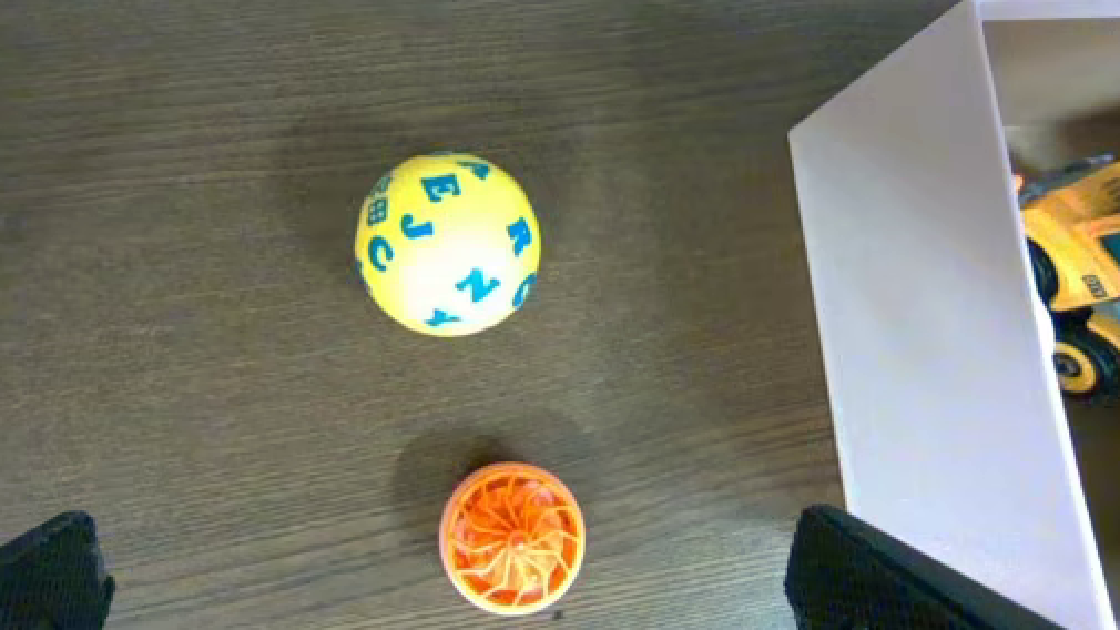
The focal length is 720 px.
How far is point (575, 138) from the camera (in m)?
0.311
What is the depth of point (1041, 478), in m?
0.199
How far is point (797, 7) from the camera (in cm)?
33.2
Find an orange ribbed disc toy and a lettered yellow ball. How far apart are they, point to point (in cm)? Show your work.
Orange ribbed disc toy: at (513, 524), depth ≈ 25.2 cm
Lettered yellow ball: at (449, 234), depth ≈ 23.2 cm
Offset across the image ≈ 10.2 cm
Depth offset = 25.2 - 23.2 = 2.0 cm
Total distance = √(offset across the image² + depth offset²) = √(10.2² + 2.0²) = 10.4 cm
